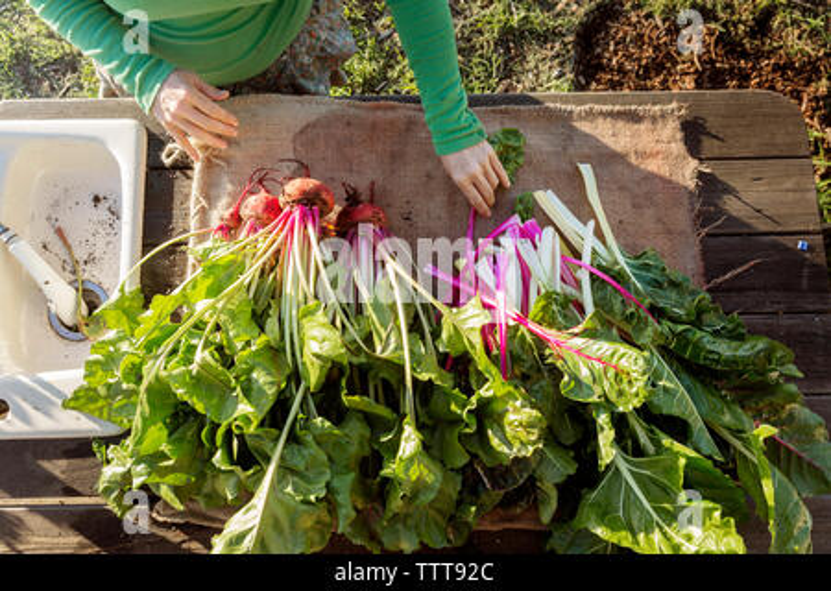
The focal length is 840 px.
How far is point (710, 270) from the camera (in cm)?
147.0
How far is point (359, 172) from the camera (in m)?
1.468
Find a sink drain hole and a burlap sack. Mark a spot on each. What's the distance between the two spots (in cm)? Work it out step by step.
Sink drain hole: pixel (91, 303), depth ~ 149.7 cm
Burlap sack: pixel (436, 202), depth ~ 145.9 cm
Offset across the image ~ 63.7 cm
Depth offset = 149.7 - 145.9 = 3.8 cm
Straight-line distance = sqrt(offset across the image**2 + depth offset**2) = sqrt(63.7**2 + 3.8**2) = 63.8 cm
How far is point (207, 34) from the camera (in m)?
1.344
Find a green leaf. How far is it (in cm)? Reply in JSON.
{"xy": [654, 510], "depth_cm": 114.9}
